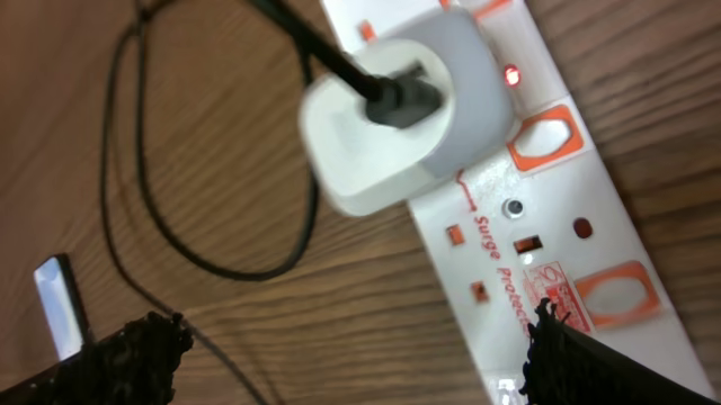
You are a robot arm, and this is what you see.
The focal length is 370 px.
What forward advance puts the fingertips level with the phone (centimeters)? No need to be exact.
23 centimetres
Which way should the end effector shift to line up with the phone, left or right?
left
